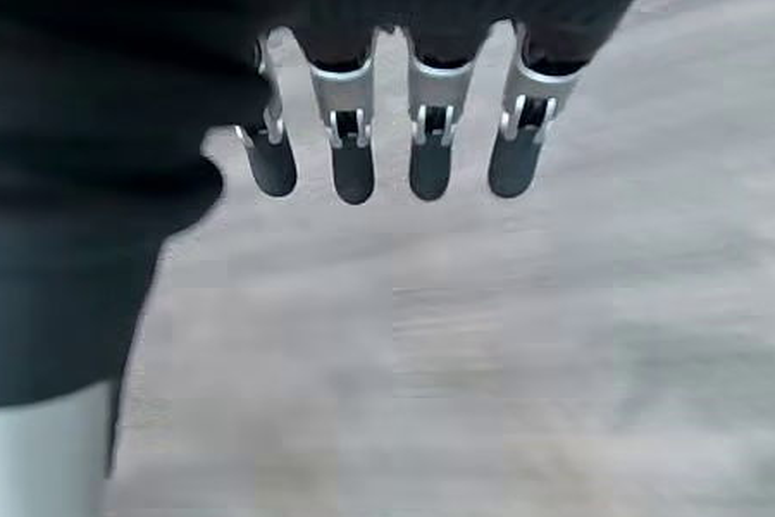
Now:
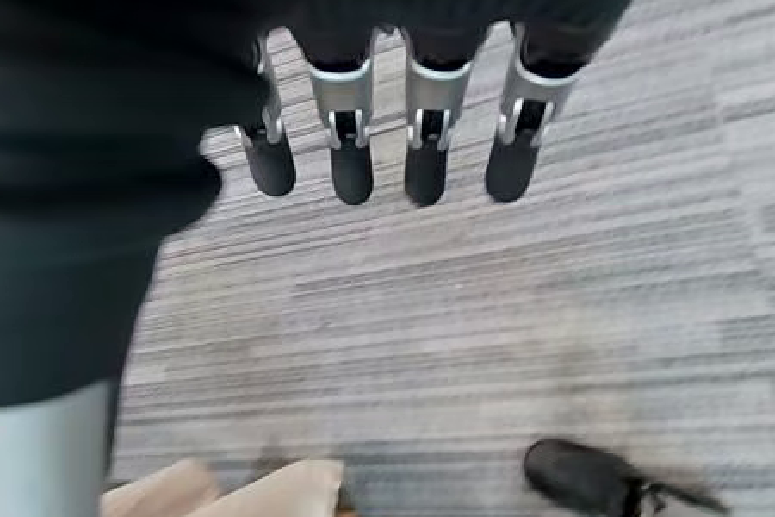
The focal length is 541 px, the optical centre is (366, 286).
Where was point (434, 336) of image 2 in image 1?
[462, 438]
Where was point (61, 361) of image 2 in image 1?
on the gripper
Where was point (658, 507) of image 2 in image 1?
out of view
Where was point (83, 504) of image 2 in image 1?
on the gripper
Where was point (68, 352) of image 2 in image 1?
on the gripper
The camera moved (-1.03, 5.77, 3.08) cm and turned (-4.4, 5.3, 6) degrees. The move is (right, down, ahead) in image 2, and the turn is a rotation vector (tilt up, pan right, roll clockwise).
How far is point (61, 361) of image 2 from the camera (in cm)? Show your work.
Match in image 1: it moves with the camera, so can't triangulate
Estimated depth ≈ 6.2 cm
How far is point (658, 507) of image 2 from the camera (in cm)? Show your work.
Match in image 1: out of view, so can't triangulate
Estimated depth ≈ 47.9 cm
